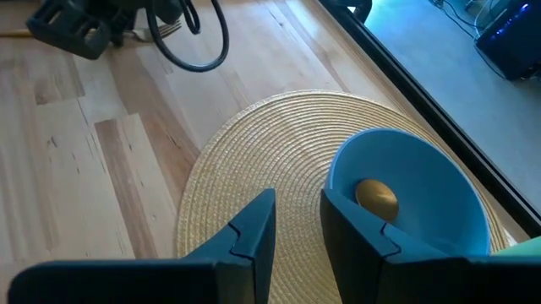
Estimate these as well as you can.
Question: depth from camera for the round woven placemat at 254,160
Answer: ~0.304 m.

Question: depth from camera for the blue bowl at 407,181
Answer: ~0.302 m.

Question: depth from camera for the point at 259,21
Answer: ~0.440 m.

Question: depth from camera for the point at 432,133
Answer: ~0.399 m.

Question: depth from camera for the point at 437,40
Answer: ~2.205 m.

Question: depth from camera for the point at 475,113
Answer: ~1.820 m.

